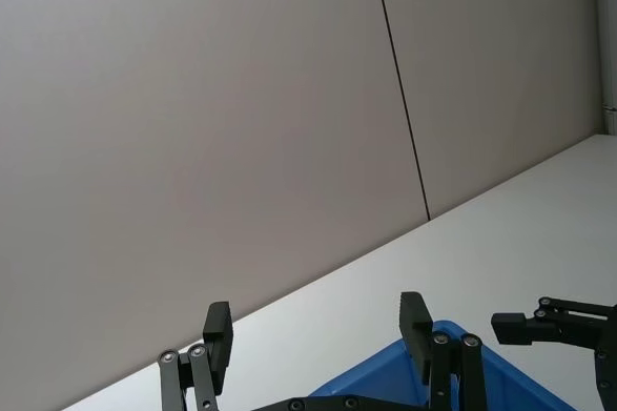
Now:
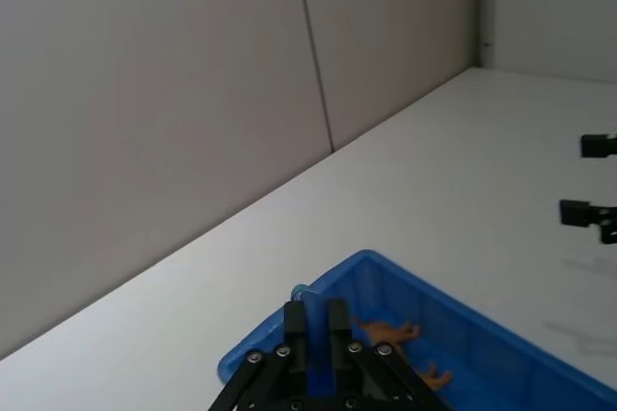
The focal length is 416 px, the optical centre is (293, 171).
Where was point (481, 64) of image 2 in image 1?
[608, 130]
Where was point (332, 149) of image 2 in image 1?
[428, 217]
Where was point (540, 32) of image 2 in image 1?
out of view
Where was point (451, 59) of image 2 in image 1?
[568, 126]
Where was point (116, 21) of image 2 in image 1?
[222, 95]
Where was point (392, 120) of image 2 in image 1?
[496, 190]
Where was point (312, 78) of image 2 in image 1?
[405, 145]
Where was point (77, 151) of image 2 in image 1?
[181, 205]
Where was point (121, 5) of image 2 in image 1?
[227, 82]
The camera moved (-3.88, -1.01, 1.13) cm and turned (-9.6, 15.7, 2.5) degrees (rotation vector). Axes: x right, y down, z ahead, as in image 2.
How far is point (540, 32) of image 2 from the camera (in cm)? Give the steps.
Match in image 1: out of view, so can't triangulate
Depth by eye ≈ 76.9 cm
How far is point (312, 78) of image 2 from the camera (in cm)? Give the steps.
Match in image 1: (405, 145)
Lens distortion: small
With the camera's turn undone = (405, 145) rotated by (9.6, -15.7, -2.5) degrees = (287, 73)
Disparity in x = 287 − 312 = -25 px
Pixels from centre = 287 − 293 = -6 px
Depth = (focal length × move right − pixels from centre × move ahead) / disparity = (416 × (-3.88) − (-6) × 1.13) / (-25) = (-1614.08 − (-6.78)) / (-25) = -1607.3 / (-25) = 64.3 cm
